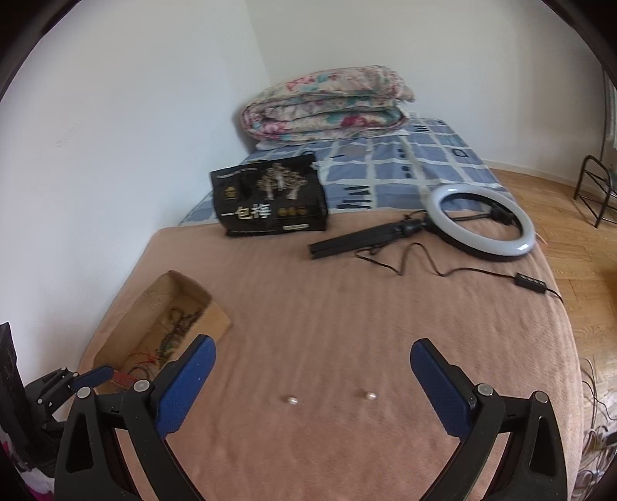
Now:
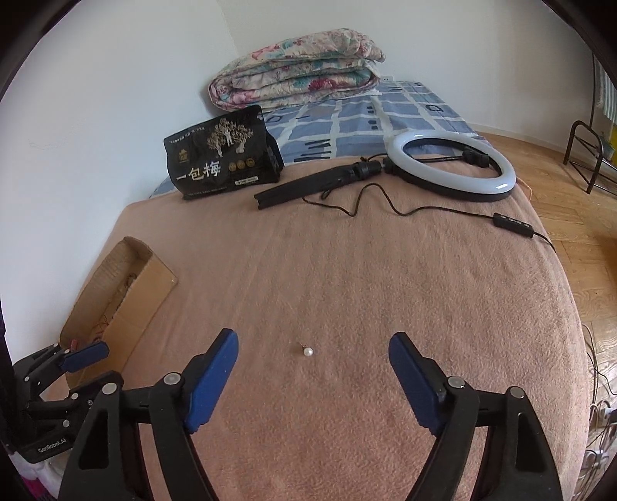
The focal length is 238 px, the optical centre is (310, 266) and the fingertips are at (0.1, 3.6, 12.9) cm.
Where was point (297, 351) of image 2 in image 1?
[360, 395]
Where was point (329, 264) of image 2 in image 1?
[383, 320]
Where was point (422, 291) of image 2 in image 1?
[458, 345]
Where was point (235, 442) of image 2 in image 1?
[304, 471]
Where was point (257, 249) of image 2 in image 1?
[314, 300]
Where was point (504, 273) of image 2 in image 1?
[521, 327]
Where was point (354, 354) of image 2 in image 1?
[407, 397]
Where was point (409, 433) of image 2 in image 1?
[446, 454]
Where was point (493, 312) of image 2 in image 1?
[511, 361]
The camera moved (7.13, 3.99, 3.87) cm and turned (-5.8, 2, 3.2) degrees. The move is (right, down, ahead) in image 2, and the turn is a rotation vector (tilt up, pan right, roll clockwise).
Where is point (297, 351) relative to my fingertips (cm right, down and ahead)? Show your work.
Same point in image 1: (360, 395)
Lens distortion: too large to triangulate
Depth by eye ≈ 22.6 cm
Right of the camera ≈ -1.3 cm
Down from the camera ≈ 8.5 cm
Offset = (right, down, depth) - fingertips = (-1.3, 8.5, 22.6) - (0.1, 3.6, 12.9) = (-1.4, 4.9, 9.7) cm
Between the fingers? no
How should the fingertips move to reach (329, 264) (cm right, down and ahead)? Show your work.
Same point in image 1: (383, 320)
Lens distortion: too large to triangulate
Depth by eye ≈ 28.4 cm
Right of the camera = (x - centre x) · depth / focal length = (329 - 310) · 28.4 / 238 = 2.3 cm
Down from the camera = (y - centre y) · depth / focal length = (264 - 266) · 28.4 / 238 = -0.2 cm
Offset = (right, down, depth) - fingertips = (2.3, -0.2, 28.4) - (0.1, 3.6, 12.9) = (2.2, -3.8, 15.5) cm
Between the fingers? no
